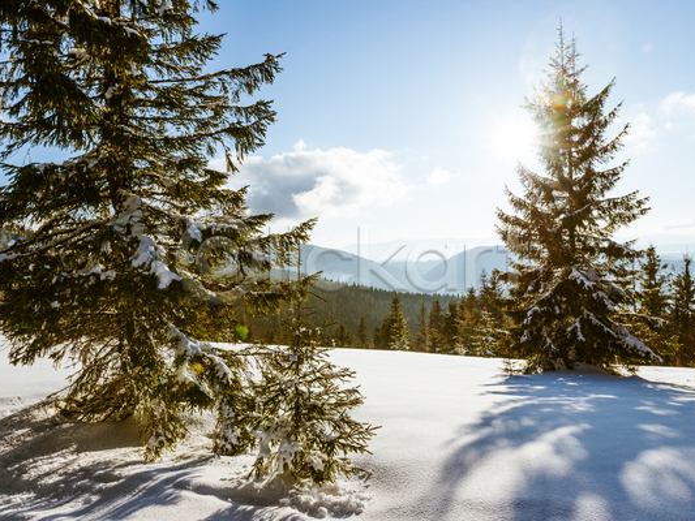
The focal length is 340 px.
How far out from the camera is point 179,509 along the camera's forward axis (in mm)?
3673

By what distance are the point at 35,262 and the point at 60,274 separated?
0.40 metres

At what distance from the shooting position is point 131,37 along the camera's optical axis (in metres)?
4.02

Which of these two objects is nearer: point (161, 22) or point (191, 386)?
point (191, 386)

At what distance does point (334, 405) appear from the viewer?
428 cm

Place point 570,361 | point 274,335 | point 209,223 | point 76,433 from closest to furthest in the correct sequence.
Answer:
point 209,223 → point 76,433 → point 570,361 → point 274,335

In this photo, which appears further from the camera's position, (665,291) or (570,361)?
(665,291)

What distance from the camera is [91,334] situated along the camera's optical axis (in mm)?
5734

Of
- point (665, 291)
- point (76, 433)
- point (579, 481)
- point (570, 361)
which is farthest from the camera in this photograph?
point (665, 291)

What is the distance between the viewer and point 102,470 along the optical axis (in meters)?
4.70

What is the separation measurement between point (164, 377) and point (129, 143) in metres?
3.44

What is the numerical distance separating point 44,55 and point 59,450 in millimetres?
5714

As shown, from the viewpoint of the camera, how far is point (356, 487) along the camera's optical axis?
13.4ft

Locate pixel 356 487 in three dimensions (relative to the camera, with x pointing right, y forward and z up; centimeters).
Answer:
(10, 410, -273)

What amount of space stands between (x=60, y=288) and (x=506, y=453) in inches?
237

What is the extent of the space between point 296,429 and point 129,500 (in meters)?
2.07

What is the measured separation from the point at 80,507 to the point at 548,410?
7088mm

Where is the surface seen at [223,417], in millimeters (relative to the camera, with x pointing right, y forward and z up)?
(-1684, 4579, -2131)

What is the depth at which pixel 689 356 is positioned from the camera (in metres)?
28.0

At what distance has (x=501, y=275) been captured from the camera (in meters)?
14.4

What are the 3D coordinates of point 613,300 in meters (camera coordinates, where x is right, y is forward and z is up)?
(9.34, 12.20, -1.41)

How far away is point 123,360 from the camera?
18.5ft
